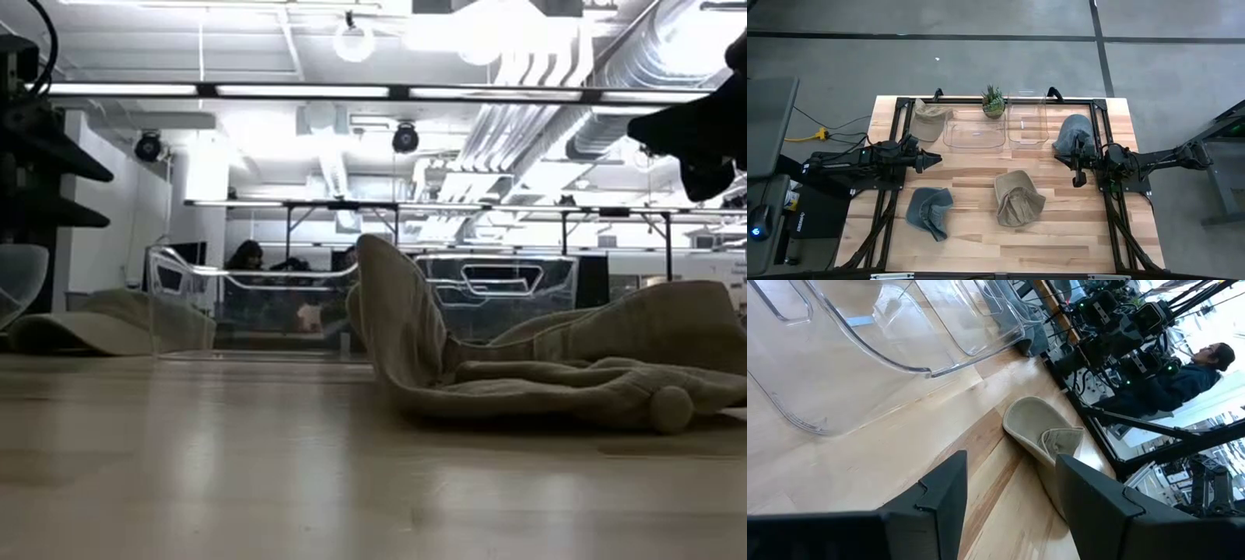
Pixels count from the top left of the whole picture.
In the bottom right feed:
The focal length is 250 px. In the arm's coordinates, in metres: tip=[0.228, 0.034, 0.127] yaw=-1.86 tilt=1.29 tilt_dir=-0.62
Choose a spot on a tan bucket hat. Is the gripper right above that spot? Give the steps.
Tan bucket hat: at (1047, 434)
Going straight down, the gripper lands at: (863, 543)
Offset right in the image ≈ 0.230 m
Offset up in the image ≈ 0.243 m
Image right, in the arm's axes = (cos(yaw), sin(yaw)) = (cos(-1.86), sin(-1.86)) = (-0.285, -0.958)
Image up, in the arm's axes = (-sin(yaw), cos(yaw)) = (0.958, -0.285)
Move = offset right * image right + offset up * image up = 0.230 * (-0.285, -0.958) + 0.243 * (0.958, -0.285) = (0.167, -0.290) m
Target = tip + move = (0.228, 0.034) + (0.167, -0.290) = (0.395, -0.256) m
Distance to move = sqrt(0.167^2 + (-0.290)^2) = 0.335 m
Lined up (within 0.02 m)? 0.335 >= 0.02, so no
